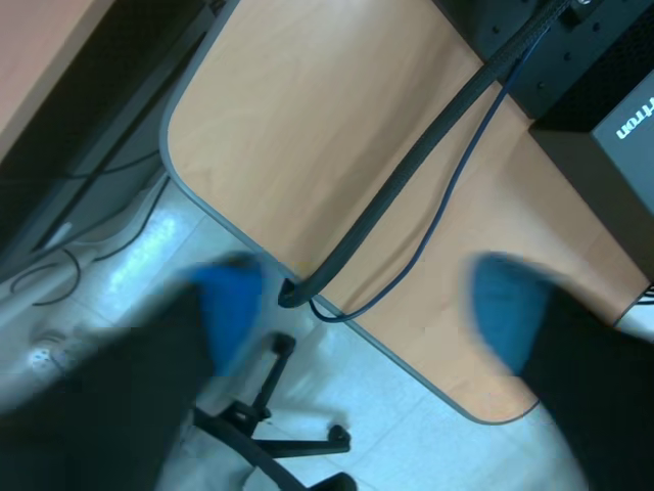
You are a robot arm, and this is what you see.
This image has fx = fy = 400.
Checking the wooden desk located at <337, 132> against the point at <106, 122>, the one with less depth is the wooden desk located at <337, 132>.
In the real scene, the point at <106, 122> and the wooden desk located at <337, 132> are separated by 12 inches, point to point.
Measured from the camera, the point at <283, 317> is 46 inches away.
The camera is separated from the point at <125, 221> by 43 inches.
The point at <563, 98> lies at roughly 13 inches from the camera.
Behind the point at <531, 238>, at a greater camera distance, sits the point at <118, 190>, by 16 inches.
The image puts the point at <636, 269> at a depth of 16 inches.
